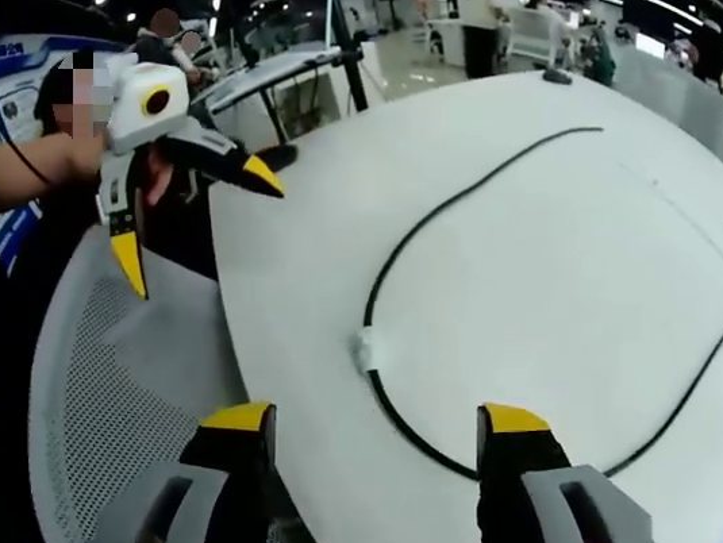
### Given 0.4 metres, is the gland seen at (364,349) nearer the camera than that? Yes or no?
Yes.

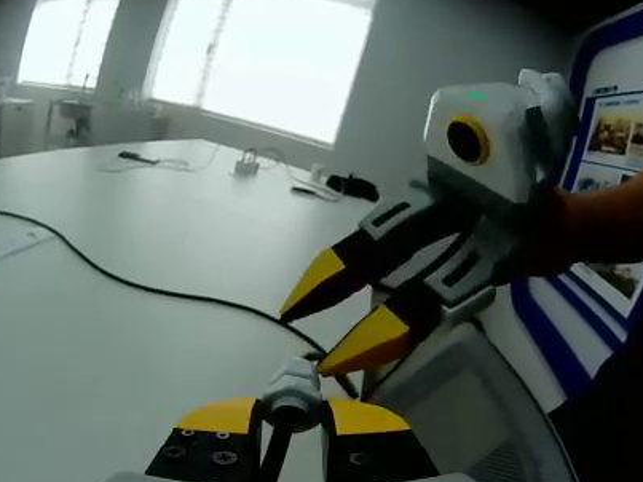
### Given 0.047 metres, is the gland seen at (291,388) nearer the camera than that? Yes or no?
No.

